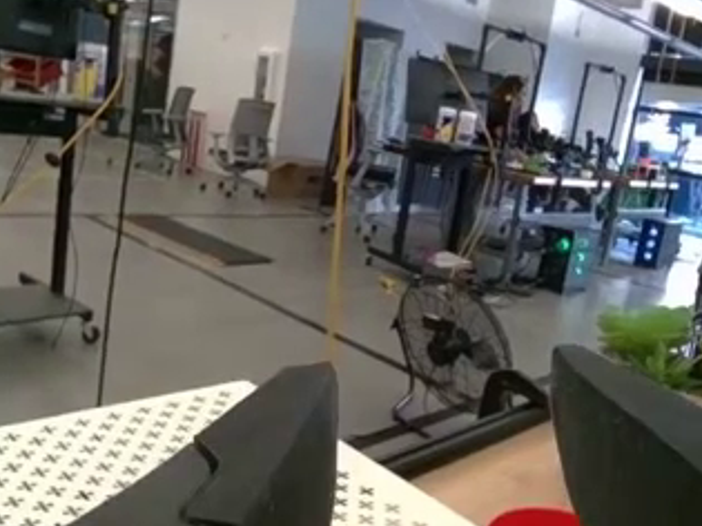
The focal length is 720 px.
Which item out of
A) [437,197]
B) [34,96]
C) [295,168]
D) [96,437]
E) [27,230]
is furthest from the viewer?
[295,168]

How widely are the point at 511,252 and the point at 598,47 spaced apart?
1.665m

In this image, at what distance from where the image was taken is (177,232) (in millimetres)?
4668

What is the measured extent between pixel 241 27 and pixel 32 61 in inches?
115.30

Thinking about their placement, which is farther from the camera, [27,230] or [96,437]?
[27,230]

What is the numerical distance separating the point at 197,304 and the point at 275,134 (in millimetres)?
2231

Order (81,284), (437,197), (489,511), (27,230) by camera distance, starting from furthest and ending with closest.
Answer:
(437,197), (27,230), (81,284), (489,511)

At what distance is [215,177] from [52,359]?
2.980 metres

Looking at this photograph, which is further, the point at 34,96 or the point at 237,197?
the point at 237,197

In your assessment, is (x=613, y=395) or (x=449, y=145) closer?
(x=613, y=395)

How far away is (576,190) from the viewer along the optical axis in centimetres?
456.3

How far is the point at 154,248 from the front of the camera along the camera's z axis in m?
4.345

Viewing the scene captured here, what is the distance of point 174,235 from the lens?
465.5 centimetres

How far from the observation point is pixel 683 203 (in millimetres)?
4593

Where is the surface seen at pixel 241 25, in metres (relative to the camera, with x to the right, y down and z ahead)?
(-0.805, -1.756, 5.315)

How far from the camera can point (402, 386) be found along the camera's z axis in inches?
114.62

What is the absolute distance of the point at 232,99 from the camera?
5.401m

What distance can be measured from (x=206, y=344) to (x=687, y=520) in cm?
299.1

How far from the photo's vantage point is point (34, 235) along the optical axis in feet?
12.510

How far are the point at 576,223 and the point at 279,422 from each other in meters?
4.635

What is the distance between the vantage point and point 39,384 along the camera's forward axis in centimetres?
244.6

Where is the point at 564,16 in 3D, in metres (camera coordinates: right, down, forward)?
(1.455, -1.675, 4.815)

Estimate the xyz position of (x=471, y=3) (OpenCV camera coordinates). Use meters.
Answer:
(0.843, -1.817, 4.976)
